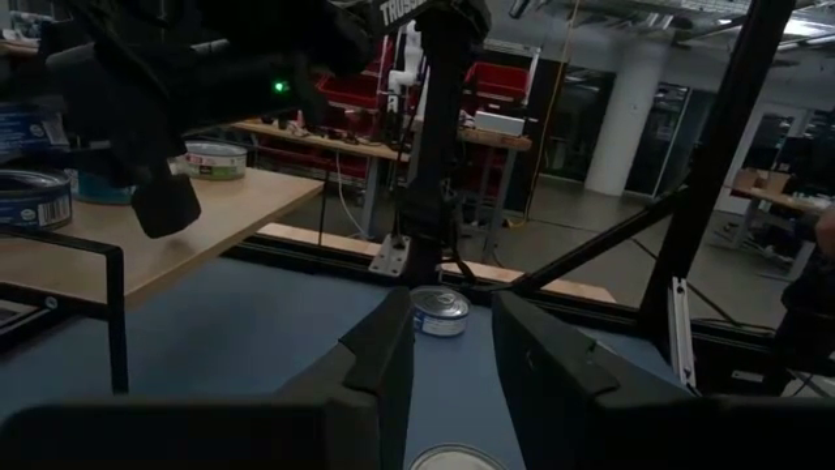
**Question:** Should you shift left or right to be lined up with the barcode seen at 54,213?
[A] right [B] left
**Answer:** B

**Question:** Please report the distance between the lens and the barcode seen at 54,213.
[A] 0.316m [B] 0.856m [C] 0.520m
**Answer:** A

